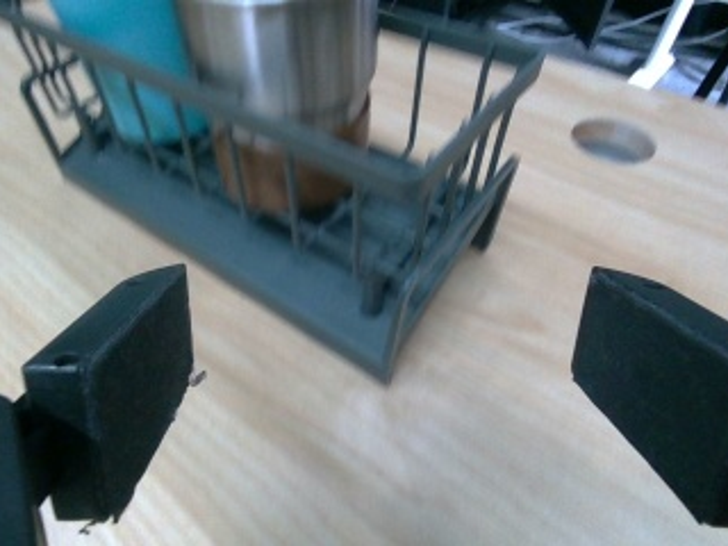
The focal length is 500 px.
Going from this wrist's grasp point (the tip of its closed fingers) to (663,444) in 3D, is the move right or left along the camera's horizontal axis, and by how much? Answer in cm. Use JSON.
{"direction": "right", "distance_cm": 4.3}

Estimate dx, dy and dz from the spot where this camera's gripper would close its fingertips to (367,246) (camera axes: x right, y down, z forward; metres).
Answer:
(-0.001, -0.018, 0.100)

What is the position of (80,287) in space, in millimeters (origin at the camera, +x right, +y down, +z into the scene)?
(-137, 7, 231)

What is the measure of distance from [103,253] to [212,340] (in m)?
0.08

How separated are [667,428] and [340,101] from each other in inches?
5.34

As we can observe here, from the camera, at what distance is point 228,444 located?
0.601ft

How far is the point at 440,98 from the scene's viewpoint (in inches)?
13.85

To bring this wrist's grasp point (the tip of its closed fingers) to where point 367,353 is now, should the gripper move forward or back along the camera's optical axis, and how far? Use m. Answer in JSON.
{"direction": "forward", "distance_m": 0.083}

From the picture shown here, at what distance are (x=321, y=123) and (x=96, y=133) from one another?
166 mm

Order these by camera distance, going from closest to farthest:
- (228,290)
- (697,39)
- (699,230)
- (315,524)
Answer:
(315,524) < (228,290) < (699,230) < (697,39)

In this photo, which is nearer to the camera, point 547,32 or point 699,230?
point 699,230

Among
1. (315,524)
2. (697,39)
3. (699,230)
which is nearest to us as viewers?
(315,524)

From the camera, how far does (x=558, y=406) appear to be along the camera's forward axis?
198 mm

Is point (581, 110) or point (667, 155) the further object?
point (581, 110)

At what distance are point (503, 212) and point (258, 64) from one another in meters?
0.17

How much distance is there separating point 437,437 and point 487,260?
97 mm

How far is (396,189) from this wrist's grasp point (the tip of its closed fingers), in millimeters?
32

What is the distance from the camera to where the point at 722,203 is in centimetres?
28.2

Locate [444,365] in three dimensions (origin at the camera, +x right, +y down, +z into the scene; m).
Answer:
(0.033, 0.038, 0.209)

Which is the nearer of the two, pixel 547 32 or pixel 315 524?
pixel 315 524

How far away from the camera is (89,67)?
0.20 m

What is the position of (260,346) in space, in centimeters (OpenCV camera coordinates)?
(-4.5, 3.2, 21.2)

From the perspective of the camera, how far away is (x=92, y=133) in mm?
257

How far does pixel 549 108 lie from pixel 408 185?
0.871ft

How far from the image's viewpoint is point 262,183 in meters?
0.19

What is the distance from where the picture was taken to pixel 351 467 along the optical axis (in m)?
0.18

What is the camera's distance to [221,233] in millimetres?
232
